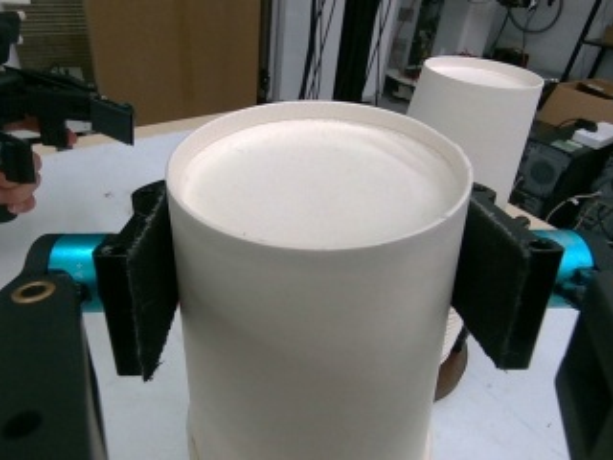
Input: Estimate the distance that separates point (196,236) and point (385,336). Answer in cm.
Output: 3.8
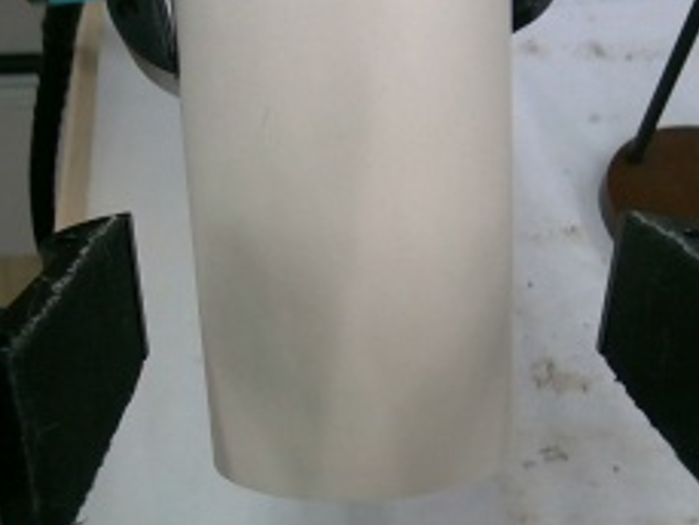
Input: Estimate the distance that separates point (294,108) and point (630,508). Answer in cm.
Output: 18.5
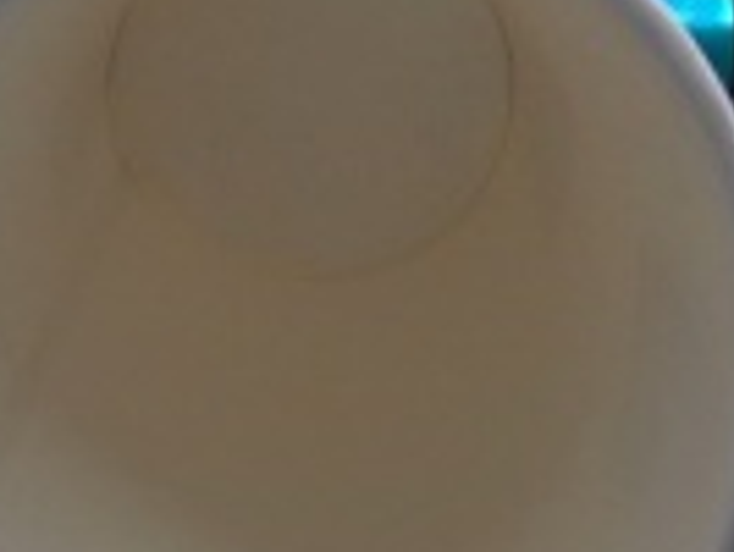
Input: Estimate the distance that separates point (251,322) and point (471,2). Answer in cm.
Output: 4.1
